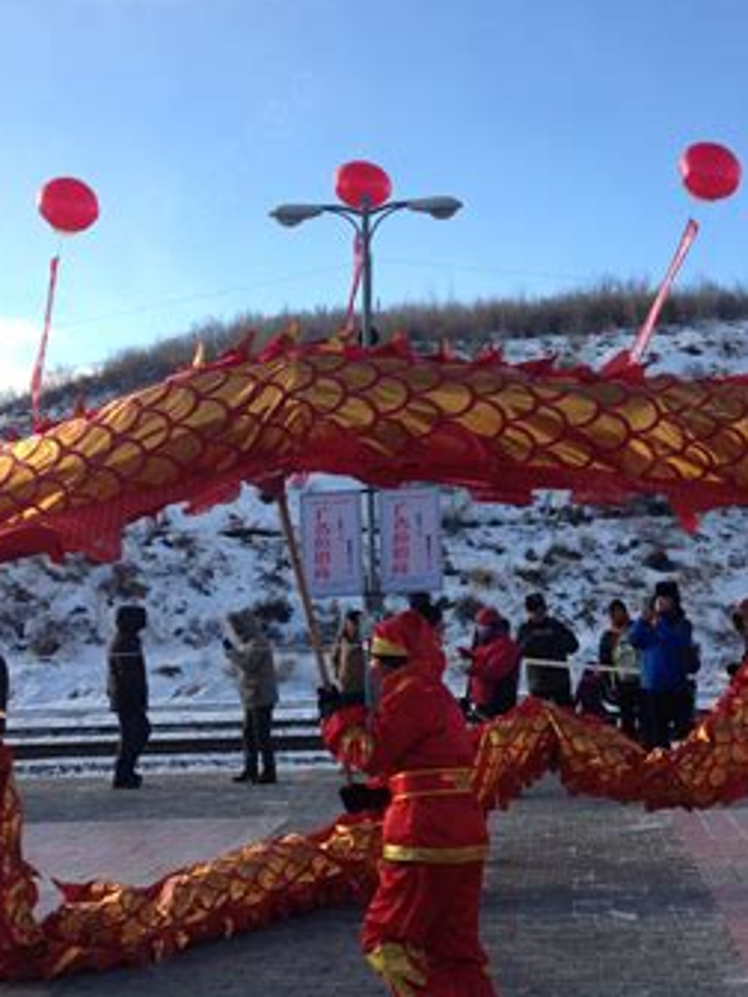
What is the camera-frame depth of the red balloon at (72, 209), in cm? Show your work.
Opposite edges: (37, 205), (100, 205)
Physical span across the view ≈ 26.9 cm
Span in the image = 100 - 37 = 63 px
Focal length ≈ 1300 px
Depth = focal length · physical span / span in the image = 1300 · 26.9 / 63 = 555.1 cm
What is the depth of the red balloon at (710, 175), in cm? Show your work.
Opposite edges: (679, 170), (742, 170)
Physical span across the view ≈ 25.7 cm
Span in the image = 742 - 679 = 63 px
Depth = focal length · physical span / span in the image = 1300 · 25.7 / 63 = 530.3 cm
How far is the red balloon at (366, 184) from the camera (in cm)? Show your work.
Opposite edges: (334, 186), (392, 186)
Physical span across the view ≈ 35.7 cm
Span in the image = 392 - 334 = 58 px
Depth = focal length · physical span / span in the image = 1300 · 35.7 / 58 = 800.2 cm
